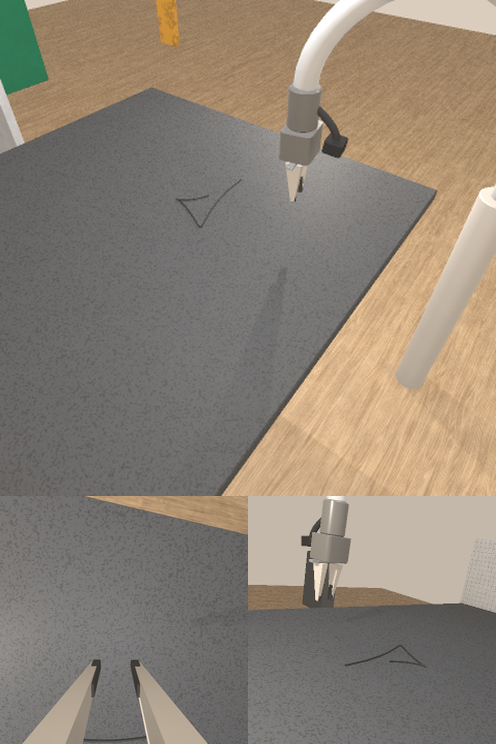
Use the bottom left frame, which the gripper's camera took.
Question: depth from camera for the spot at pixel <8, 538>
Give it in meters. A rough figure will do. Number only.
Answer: 0.16

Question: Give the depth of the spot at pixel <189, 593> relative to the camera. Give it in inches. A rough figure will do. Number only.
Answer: 8

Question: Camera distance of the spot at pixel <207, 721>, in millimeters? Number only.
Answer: 227

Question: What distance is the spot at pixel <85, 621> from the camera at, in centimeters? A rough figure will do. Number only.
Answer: 19

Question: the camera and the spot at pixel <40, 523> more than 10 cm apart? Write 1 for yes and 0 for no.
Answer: 1

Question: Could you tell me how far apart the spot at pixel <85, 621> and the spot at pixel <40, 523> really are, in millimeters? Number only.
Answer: 155

